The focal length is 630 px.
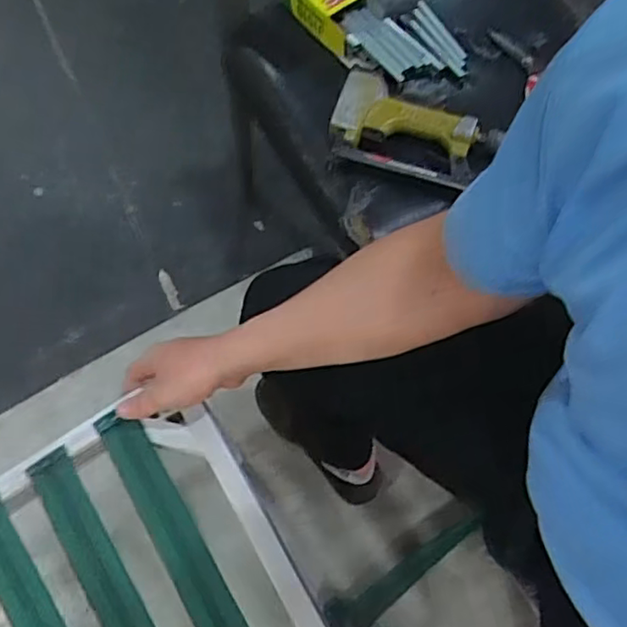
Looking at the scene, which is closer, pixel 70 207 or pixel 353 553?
pixel 353 553

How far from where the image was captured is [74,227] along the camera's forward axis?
4.094ft

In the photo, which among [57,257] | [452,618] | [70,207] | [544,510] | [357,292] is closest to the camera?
[544,510]

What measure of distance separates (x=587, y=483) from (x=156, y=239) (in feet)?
3.317

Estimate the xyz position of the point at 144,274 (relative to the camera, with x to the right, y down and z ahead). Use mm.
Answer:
(-330, -75, 1230)

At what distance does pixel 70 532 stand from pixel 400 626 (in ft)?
1.824

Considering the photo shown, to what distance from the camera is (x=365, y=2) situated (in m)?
0.801

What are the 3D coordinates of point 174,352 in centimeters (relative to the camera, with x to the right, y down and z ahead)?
(-14.0, 4.0, 63.4)

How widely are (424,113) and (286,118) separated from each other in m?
0.174

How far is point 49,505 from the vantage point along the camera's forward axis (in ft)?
2.151

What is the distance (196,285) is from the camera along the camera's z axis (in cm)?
121.7

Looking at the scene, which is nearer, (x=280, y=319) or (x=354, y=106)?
(x=280, y=319)

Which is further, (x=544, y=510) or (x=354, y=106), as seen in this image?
(x=354, y=106)

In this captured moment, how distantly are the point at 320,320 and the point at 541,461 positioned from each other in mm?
215

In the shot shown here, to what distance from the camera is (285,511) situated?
104.7 cm

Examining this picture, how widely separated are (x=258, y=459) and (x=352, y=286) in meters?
0.610

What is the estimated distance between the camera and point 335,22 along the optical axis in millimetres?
792

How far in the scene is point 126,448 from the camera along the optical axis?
2.198ft

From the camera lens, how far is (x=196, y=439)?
2.203 feet

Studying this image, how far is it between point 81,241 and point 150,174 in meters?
0.193

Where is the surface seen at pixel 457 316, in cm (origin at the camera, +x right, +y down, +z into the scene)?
(12.0, 0.2, 52.4)

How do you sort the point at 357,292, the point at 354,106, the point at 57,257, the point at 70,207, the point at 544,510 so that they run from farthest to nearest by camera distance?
the point at 70,207 → the point at 57,257 → the point at 354,106 → the point at 357,292 → the point at 544,510

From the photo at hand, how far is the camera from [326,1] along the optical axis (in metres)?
0.790
